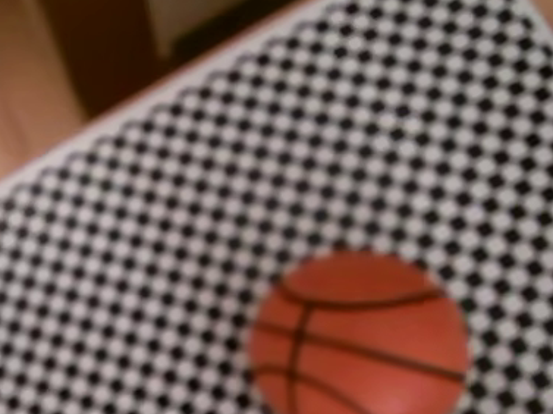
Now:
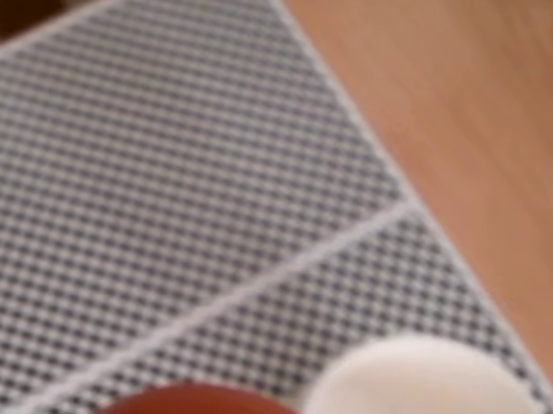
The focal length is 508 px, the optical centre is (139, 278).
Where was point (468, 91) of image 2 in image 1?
out of view
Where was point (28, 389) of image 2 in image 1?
out of view
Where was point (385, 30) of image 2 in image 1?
out of view
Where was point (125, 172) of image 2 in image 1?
hidden
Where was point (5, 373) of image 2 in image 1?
out of view
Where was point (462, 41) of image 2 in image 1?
out of view
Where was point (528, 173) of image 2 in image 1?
out of view
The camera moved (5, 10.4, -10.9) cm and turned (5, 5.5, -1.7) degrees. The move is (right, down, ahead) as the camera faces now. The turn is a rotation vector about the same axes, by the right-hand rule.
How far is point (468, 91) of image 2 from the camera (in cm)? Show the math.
Same point in image 1: out of view, so can't triangulate
Estimated depth ~ 30.6 cm
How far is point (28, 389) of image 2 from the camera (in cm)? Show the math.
Same point in image 1: out of view, so can't triangulate
Estimated depth ~ 28.2 cm
